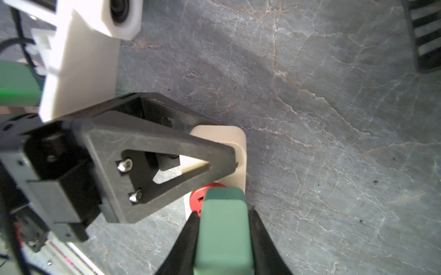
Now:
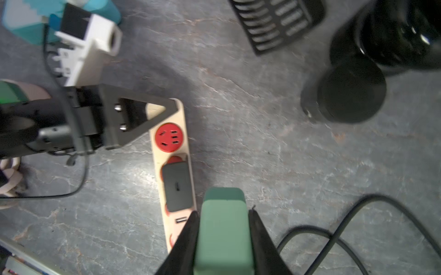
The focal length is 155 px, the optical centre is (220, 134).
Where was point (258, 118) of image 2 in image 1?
[358, 167]
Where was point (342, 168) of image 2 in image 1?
out of view
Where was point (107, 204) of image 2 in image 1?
hidden
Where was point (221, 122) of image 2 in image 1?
[292, 160]
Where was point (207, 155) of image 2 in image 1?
[261, 198]
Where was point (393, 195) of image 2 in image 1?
out of view
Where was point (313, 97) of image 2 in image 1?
out of view
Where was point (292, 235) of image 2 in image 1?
out of view
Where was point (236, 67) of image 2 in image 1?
[341, 78]
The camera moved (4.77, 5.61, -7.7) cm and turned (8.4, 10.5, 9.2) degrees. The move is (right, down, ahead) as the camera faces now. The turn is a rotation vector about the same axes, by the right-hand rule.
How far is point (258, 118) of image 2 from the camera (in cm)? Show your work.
Same point in image 1: (358, 167)
Lens distortion: small
With the camera's turn undone = (358, 167) rotated by (-8.4, -10.5, -9.2) degrees = (322, 167)
Shift in x = 322 − 258 = 64 px
Pixels from centre = 322 − 220 = 102 px
Depth = (focal length × move right − pixels from centre × move ahead) ÷ shift = (155 × 4.77 − 102 × (-7.7)) ÷ 64 = (739.35 − (-785.4)) ÷ 64 = 1524.75 ÷ 64 = 23.8 cm
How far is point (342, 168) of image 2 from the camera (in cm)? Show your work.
Same point in image 1: out of view, so can't triangulate
Depth by eye ≈ 24.0 cm
